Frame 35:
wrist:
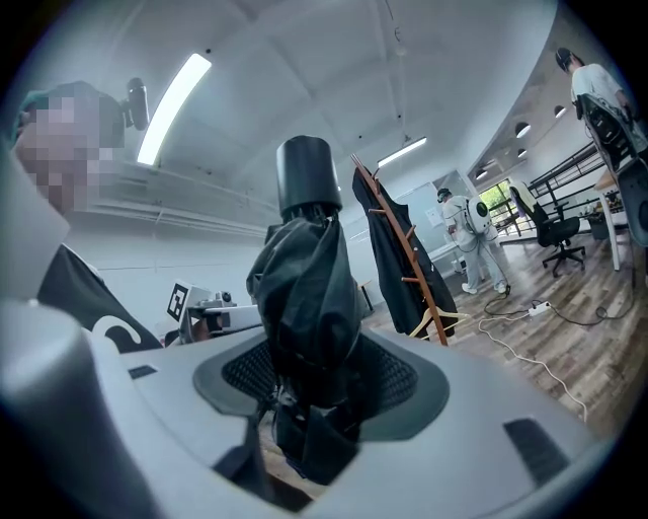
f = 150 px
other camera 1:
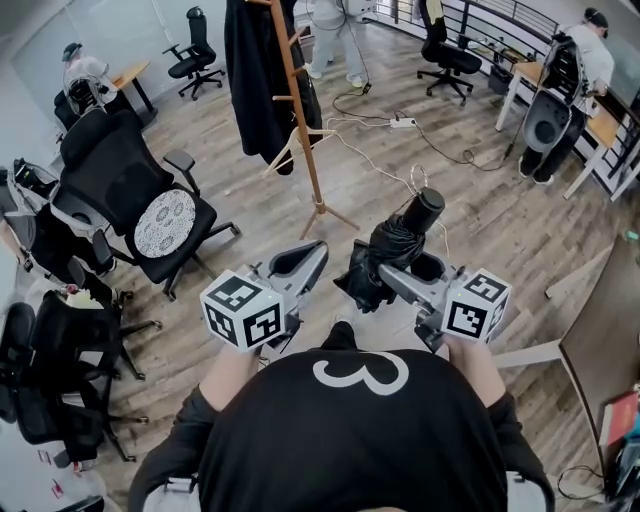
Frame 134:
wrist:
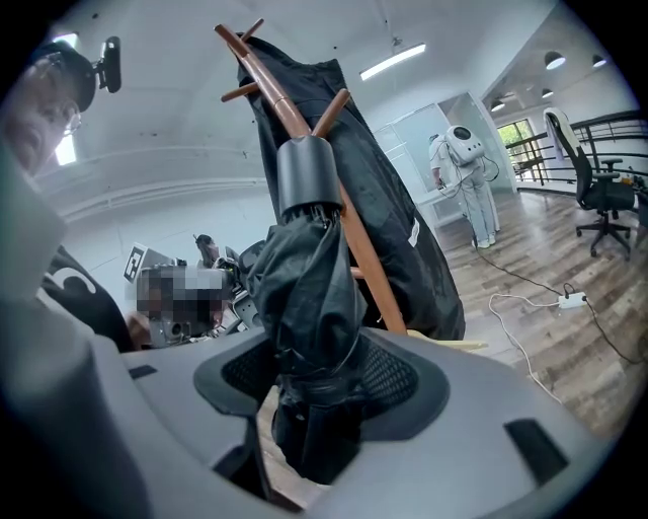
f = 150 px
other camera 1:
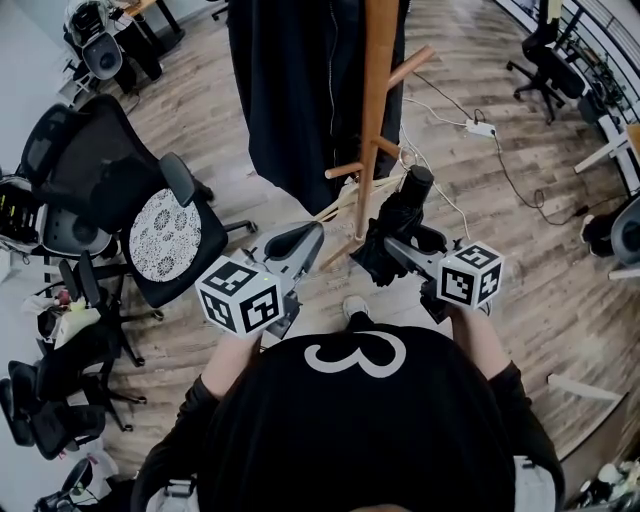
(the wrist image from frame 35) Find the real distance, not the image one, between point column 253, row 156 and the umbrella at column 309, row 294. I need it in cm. About 343.6 cm.
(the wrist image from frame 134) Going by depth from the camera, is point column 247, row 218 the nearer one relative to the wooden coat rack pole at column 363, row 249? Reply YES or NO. NO.
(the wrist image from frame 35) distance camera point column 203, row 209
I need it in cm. It's roughly 240.5 cm from the lens.
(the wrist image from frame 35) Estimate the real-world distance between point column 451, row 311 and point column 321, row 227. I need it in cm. Approximately 95.9 cm.
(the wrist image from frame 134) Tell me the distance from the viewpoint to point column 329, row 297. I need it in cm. The depth is 8.5 cm.
